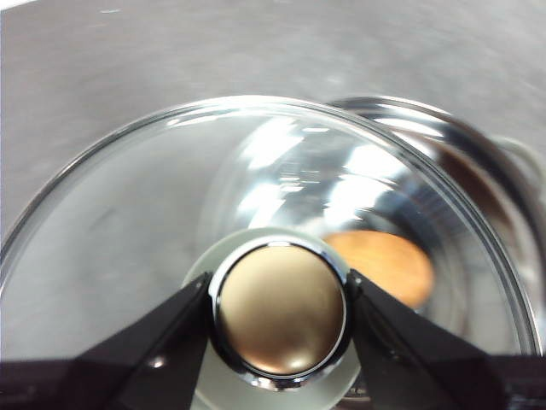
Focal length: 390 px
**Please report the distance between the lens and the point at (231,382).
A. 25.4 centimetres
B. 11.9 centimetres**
B

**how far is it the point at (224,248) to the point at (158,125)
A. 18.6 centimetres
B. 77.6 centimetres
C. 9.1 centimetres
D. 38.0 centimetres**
C

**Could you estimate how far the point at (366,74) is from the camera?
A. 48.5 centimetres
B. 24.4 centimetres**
A

